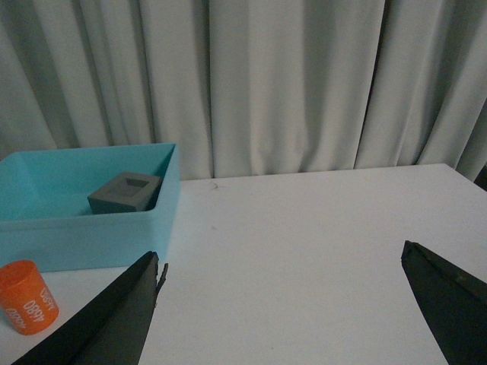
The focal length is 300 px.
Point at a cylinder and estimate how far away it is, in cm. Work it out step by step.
Position in the image: (28, 297)
Endpoints: (6, 265), (42, 330)
Size in pixels = √((42 - 6)² + (330 - 265)²) = 74 px
Real size ≈ 9.2 cm
Depth = focal length × real size / size in pixels = 300 × 9.2 / 74 = 37.3 cm
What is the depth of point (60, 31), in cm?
49.2
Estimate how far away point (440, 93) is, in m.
0.627
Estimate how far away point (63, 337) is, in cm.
6.4
